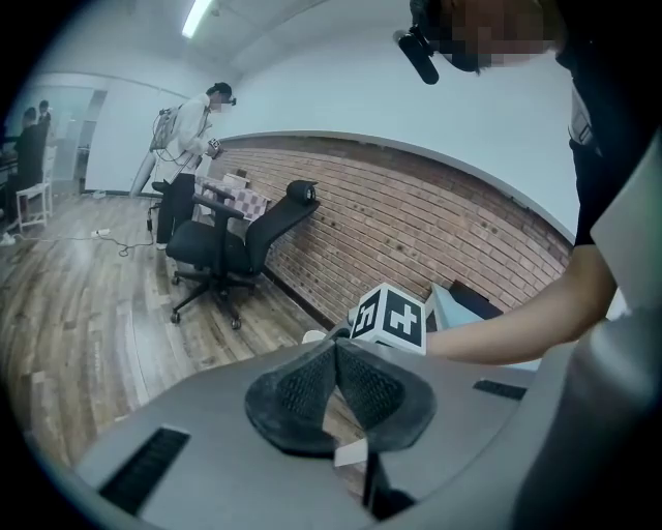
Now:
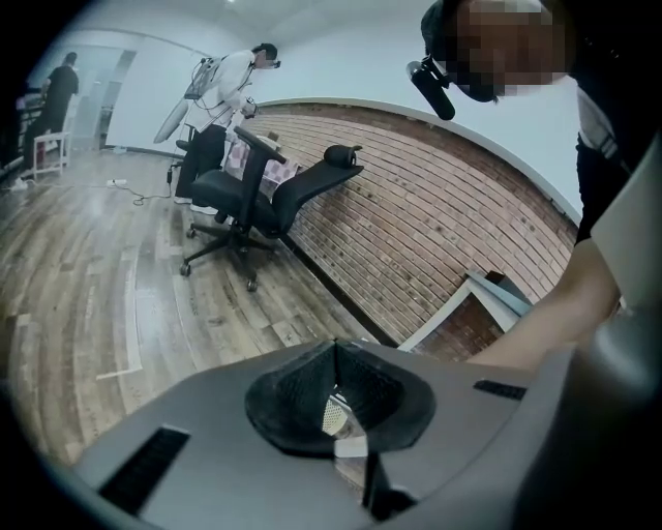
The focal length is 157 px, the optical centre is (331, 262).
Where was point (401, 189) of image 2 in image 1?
[360, 215]
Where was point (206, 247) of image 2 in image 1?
[191, 294]
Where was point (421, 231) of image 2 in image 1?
[383, 252]
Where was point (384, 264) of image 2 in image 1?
[355, 286]
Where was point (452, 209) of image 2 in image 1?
[410, 227]
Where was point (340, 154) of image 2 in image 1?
[300, 190]
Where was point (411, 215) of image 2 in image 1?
[372, 238]
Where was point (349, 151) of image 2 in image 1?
[307, 187]
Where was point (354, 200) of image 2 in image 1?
[320, 229]
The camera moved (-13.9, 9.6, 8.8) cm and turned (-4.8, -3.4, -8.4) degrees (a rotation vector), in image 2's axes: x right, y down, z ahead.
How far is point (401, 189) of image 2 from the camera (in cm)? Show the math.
Same point in image 1: (360, 215)
Lens distortion: too large to triangulate
Depth ≈ 92.0 cm
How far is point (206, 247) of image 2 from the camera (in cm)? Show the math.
Same point in image 1: (191, 294)
Lens distortion: too large to triangulate
Depth ≈ 76.0 cm
